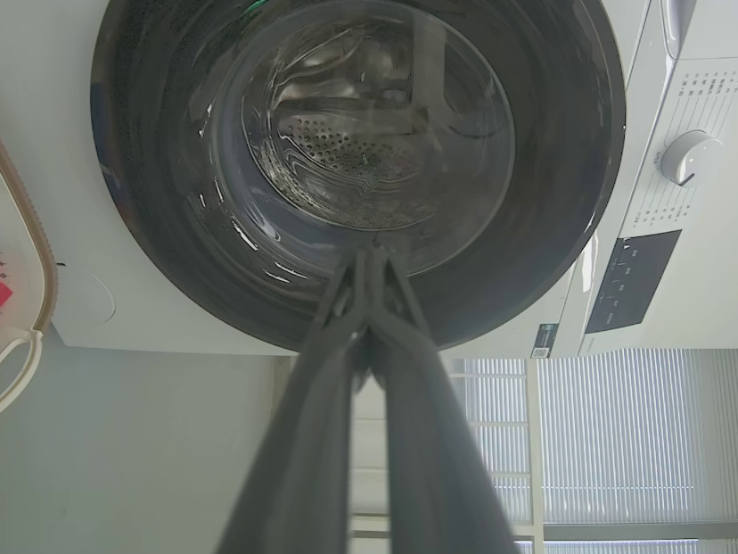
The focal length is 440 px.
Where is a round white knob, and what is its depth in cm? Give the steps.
Position in the image: (689, 163)
Edge pixels: (677, 185), (707, 134)
Apparent span = √((707 − 677)² + (185 − 134)²) = 59 px
True span ≈ 5.8 cm
Distance = focal length × true span ÷ apparent span = 440 × 5.8 ÷ 59 = 43.3 cm
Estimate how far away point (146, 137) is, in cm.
40.9
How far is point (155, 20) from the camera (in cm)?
35.8
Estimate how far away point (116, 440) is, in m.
0.79
